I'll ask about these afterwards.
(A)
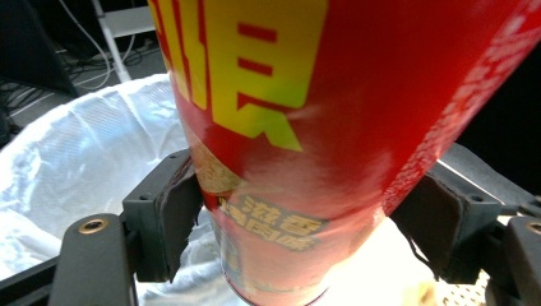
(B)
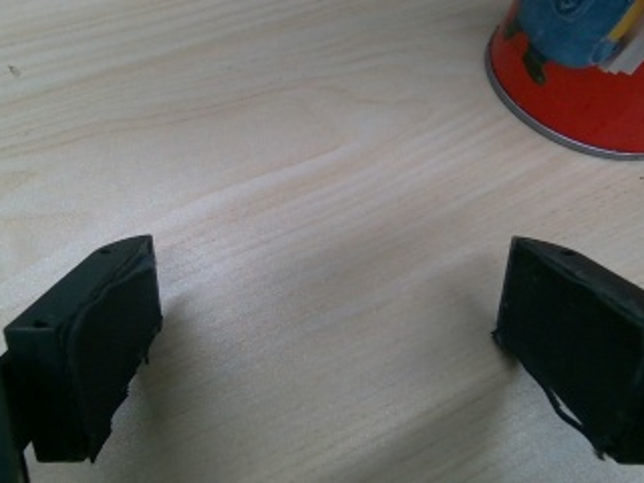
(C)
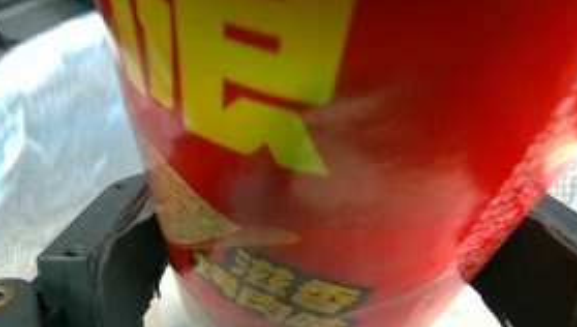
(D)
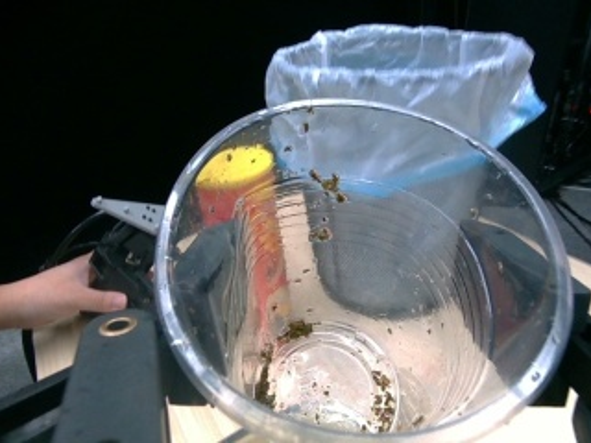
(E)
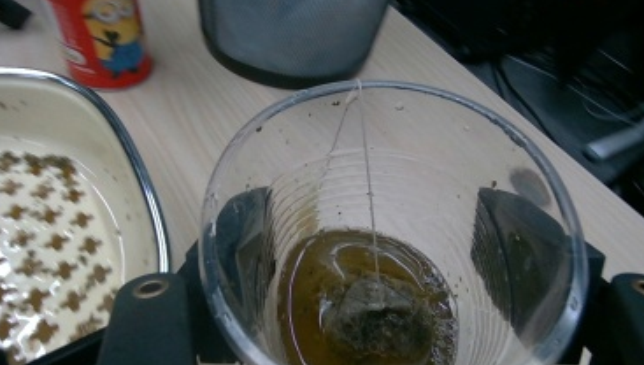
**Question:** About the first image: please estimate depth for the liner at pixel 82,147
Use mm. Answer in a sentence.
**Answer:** The liner at pixel 82,147 sits about 280 millimeters away.

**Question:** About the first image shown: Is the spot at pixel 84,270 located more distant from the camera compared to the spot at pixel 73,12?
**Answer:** no

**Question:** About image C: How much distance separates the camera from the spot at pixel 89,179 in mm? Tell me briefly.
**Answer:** Somewhere near 202 millimeters.

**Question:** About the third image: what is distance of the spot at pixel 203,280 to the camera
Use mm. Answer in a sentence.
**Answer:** The depth is 69 millimeters.

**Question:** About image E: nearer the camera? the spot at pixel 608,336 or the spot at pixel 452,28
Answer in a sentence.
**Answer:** The spot at pixel 608,336 is closest.

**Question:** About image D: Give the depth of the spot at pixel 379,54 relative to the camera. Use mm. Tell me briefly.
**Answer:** About 482 millimeters from the camera.

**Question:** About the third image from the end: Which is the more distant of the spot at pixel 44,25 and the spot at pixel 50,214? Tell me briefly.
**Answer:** Farther: the spot at pixel 44,25

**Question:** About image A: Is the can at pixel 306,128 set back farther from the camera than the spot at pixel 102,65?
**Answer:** no

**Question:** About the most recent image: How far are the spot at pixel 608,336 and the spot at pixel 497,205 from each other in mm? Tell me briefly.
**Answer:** Close to 44 millimeters.

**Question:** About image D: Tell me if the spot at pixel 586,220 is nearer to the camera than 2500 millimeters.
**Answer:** yes

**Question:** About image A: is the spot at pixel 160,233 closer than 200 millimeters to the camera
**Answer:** yes

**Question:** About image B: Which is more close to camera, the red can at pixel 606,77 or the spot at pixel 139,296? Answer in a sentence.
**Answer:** I'd say the spot at pixel 139,296.

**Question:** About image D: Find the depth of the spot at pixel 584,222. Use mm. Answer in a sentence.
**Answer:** The depth is 1584 millimeters.

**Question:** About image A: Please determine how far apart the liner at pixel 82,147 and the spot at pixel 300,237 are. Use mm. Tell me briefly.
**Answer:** roughly 293 millimeters

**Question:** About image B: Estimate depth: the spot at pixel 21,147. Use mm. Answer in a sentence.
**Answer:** That's 122 millimeters.

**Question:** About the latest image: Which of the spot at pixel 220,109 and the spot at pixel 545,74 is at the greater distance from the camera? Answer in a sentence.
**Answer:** It would be the spot at pixel 545,74.

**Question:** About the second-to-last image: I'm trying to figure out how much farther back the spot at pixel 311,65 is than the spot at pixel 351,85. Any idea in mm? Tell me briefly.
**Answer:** 160 millimeters behind.

